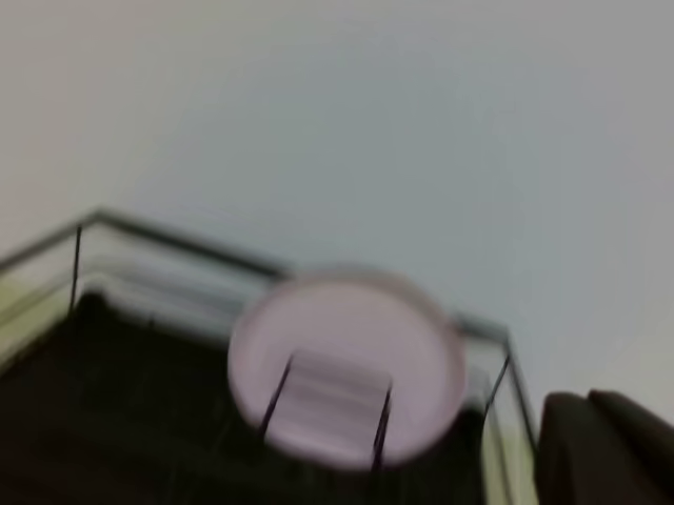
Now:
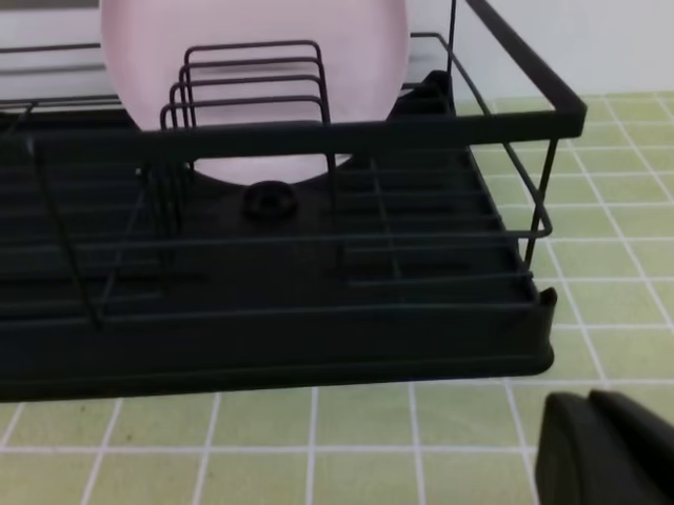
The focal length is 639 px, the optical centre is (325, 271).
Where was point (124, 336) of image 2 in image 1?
out of view
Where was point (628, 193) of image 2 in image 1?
out of view
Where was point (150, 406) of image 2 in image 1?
out of view
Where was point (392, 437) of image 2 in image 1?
out of view
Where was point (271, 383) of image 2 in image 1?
out of view
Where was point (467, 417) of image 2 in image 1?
out of view
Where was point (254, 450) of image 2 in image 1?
out of view
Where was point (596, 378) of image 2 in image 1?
out of view
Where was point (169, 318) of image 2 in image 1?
out of view
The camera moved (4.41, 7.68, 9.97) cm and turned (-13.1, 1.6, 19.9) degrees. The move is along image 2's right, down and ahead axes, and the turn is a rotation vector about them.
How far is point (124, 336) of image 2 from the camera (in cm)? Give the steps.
Match in image 1: out of view, so can't triangulate
Depth by eye: about 31.3 cm
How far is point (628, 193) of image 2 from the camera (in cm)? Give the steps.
Match in image 1: out of view, so can't triangulate
Depth by eye: about 46.6 cm
